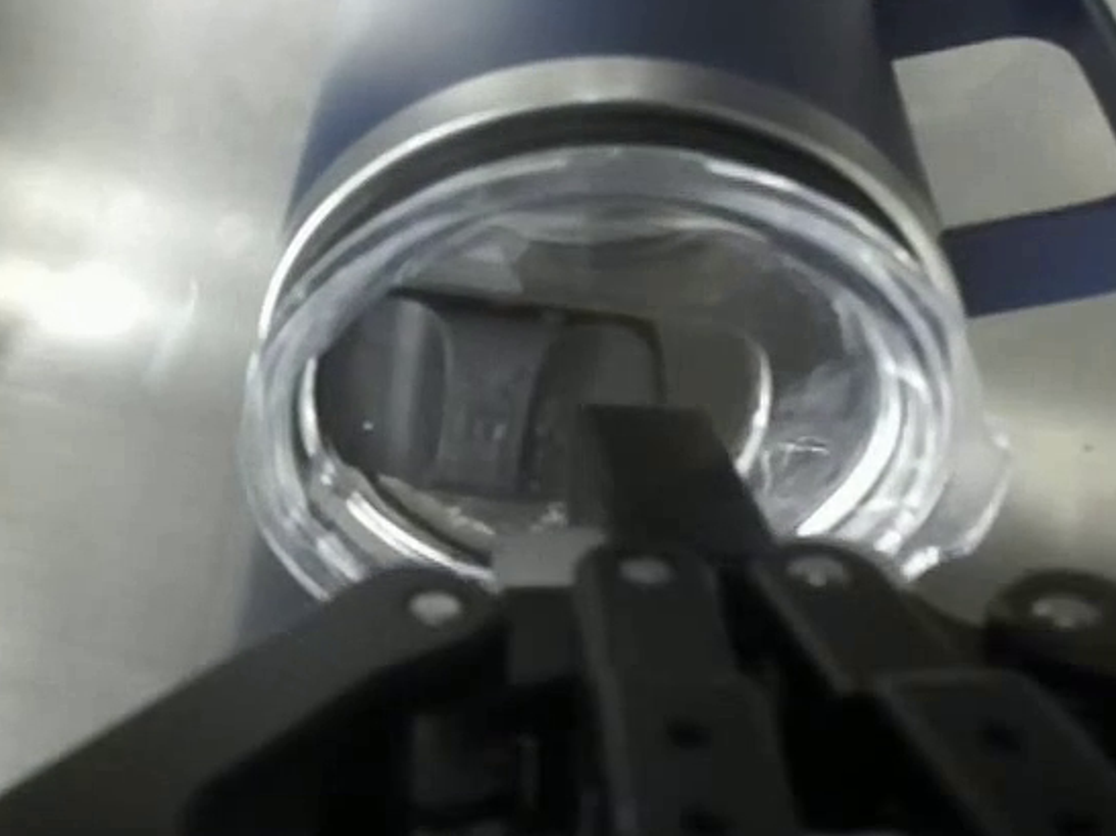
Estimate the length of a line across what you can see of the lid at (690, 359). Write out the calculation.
Real span ≈ 8.5 cm
Endpoints: (250, 376), (965, 349)
Span in pixels = √((965 − 250)² + (376 − 349)²) = 716 px
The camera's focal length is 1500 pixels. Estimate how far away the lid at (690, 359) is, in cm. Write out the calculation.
Distance = focal length × real span ÷ span in pixels = 1500 × 8.5 ÷ 716 = 17.8 cm
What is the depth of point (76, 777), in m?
0.099
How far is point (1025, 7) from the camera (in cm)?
23.0
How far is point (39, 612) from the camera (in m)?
0.265
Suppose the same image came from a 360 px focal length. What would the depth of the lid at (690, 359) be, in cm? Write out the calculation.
Distance = focal length × real span ÷ span in pixels = 360 × 8.5 ÷ 716 = 4.3 cm
